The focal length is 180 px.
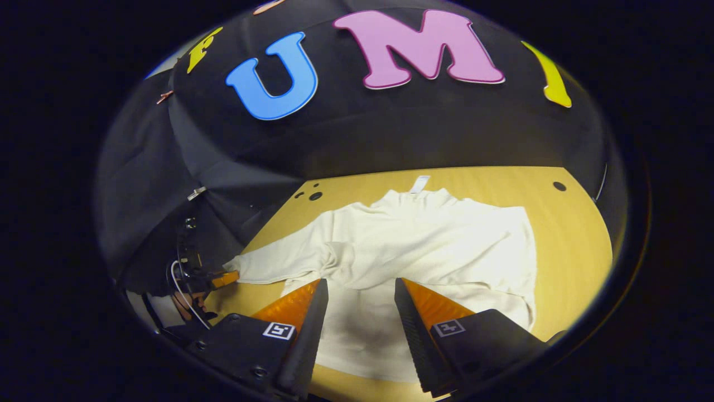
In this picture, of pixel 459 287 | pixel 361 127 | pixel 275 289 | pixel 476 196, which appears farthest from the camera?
pixel 361 127

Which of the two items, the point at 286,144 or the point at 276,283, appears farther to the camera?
the point at 286,144

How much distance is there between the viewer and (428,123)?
415 millimetres

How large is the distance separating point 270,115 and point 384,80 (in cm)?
34.1

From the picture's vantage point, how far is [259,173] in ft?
2.279

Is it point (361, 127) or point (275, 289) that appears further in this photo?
point (361, 127)

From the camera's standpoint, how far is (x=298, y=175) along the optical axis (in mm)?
737

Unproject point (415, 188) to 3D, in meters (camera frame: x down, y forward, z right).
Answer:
(-0.058, 0.518, 0.172)

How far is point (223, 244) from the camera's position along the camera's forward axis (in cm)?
70.6

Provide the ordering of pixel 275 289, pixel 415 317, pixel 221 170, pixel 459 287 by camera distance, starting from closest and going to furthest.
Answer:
1. pixel 415 317
2. pixel 459 287
3. pixel 275 289
4. pixel 221 170

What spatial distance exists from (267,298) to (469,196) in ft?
1.932

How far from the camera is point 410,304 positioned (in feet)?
0.334

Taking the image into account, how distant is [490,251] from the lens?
247 millimetres

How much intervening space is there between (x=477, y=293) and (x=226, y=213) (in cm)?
92.1

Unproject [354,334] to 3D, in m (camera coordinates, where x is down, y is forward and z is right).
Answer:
(0.225, 0.209, -0.006)

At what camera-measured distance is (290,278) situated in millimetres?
341

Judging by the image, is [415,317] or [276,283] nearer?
[415,317]

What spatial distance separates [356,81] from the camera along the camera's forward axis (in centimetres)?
35.4

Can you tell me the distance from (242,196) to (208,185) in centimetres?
17.4

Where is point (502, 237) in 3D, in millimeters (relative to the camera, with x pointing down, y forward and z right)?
(72, 265, 286)

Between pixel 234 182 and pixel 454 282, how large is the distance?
818mm

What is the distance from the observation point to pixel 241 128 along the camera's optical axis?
463mm

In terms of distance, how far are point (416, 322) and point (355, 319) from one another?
0.205 metres
